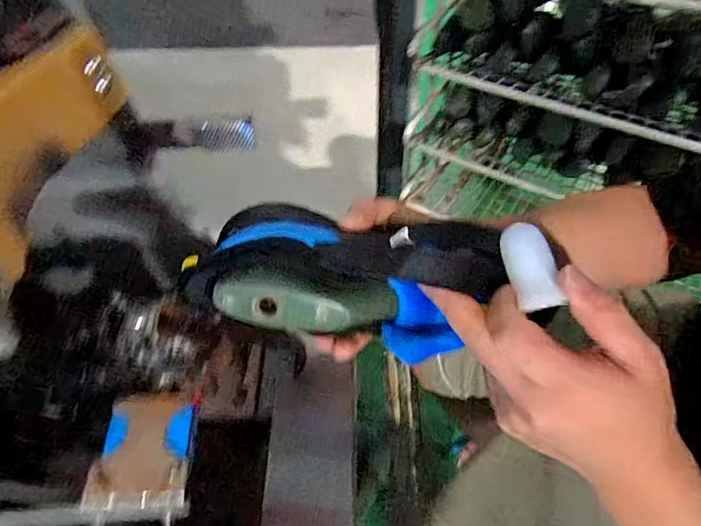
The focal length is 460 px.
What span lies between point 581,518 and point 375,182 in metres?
0.875

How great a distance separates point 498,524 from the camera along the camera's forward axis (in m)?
0.478

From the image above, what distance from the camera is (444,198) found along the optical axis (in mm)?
1280

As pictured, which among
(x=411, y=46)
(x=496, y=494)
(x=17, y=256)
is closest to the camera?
(x=17, y=256)

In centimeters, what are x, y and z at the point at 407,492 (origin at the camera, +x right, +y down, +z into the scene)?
(6.2, 24.3, 50.8)

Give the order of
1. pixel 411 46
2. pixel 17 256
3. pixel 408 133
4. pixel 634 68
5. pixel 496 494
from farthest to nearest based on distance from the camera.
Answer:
1. pixel 408 133
2. pixel 411 46
3. pixel 634 68
4. pixel 496 494
5. pixel 17 256

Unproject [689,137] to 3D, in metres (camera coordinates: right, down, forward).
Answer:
(0.577, -0.215, 0.749)

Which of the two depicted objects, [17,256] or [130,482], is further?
[130,482]

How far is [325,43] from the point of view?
0.859 meters

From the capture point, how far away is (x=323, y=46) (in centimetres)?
86.4

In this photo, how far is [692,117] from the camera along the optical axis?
0.744 m

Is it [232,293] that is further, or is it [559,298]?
[232,293]

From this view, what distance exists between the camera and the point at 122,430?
29.9 cm

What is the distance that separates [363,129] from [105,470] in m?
0.893

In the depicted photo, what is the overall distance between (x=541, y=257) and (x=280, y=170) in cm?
90.7

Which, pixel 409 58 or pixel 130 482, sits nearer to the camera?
pixel 130 482

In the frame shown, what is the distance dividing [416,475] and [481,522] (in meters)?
0.077

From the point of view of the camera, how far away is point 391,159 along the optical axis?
3.686ft

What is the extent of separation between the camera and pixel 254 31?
86.0cm

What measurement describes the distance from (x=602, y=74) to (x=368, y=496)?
0.772 metres

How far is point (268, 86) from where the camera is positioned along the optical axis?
0.934 meters

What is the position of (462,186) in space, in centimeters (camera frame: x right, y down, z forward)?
(34.2, -23.4, 136.5)

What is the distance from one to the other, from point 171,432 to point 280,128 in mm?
830
